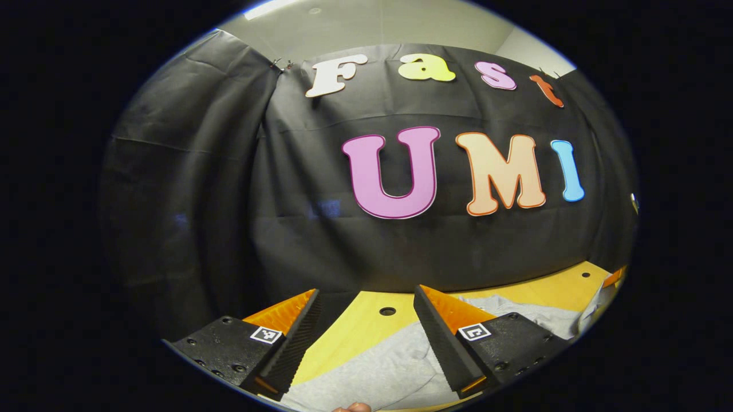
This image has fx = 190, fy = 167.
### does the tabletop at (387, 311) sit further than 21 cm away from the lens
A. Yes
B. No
A. Yes

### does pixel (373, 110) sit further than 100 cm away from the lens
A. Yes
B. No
B. No

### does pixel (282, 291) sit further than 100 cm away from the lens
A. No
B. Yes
A. No

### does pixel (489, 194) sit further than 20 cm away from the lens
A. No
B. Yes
B. Yes

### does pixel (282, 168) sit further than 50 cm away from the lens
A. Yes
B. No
A. Yes

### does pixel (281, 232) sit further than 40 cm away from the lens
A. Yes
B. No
A. Yes

